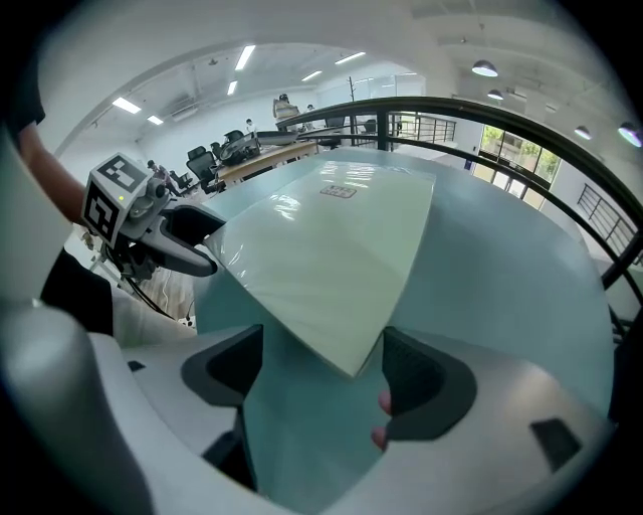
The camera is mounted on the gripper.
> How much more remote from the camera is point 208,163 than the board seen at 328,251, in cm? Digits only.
198.9
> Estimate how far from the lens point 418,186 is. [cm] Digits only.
15.3
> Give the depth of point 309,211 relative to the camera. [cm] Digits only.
14.8
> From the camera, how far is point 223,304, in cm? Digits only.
18.0
